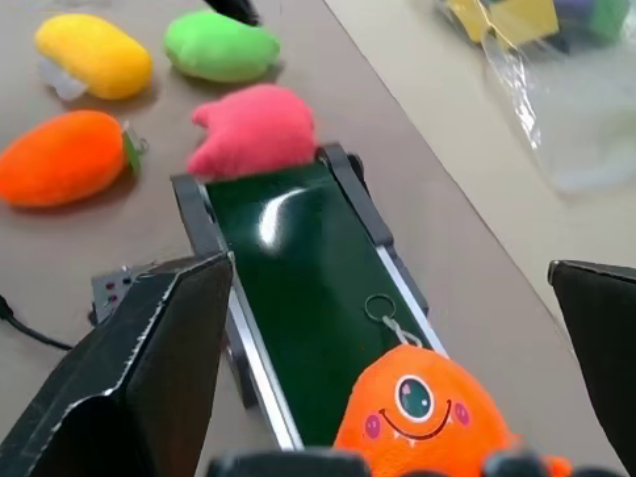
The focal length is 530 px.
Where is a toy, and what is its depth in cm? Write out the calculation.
Pixel: (91, 57)
Edges: (42, 56), (149, 56)
Size in the image = 149 - 42 = 107 px
Real size: about 8.7 cm
Distance = focal length * real size / size in the image = 530 * 8.7 / 107 = 43.1 cm
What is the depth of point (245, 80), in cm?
46.6
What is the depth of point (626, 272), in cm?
7.9
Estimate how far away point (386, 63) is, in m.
0.55
